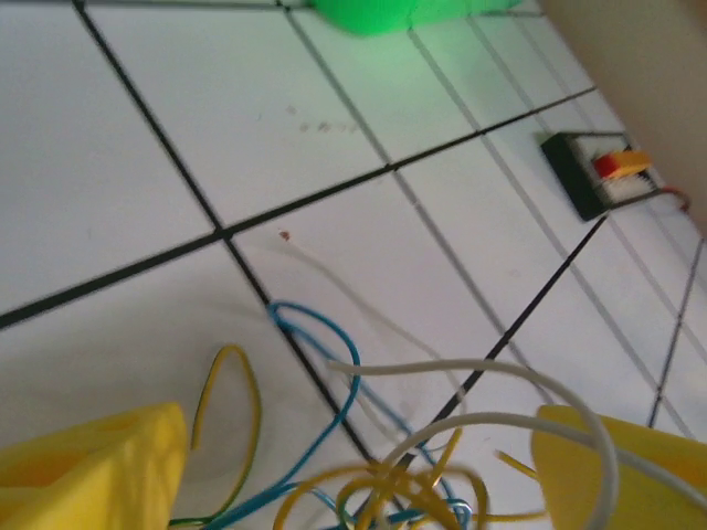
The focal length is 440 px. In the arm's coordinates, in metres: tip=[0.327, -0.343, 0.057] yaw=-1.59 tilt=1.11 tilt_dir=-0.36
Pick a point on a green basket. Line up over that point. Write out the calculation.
Green basket: at (365, 17)
Where the gripper would land: (267, 453)
Offset right in the picture ≈ 0.019 m
Offset up in the picture ≈ 0.211 m
Picture right, in the arm's axes = (cos(yaw), sin(yaw)) = (cos(-1.59), sin(-1.59)) = (-0.019, -1.000)
Picture up, in the arm's axes = (-sin(yaw), cos(yaw)) = (1.000, -0.019)
Move = offset right × picture right + offset up × picture up = 0.019 × (-0.019, -1.000) + 0.211 × (1.000, -0.019) = (0.211, -0.023) m
Target = tip + move = (0.327, -0.343) + (0.211, -0.023) = (0.538, -0.366) m
Length of the move = √(0.211² + (-0.023)²) = 0.212 m
Already lined up (within 0.02 m)? 0.212 ≥ 0.02, so no
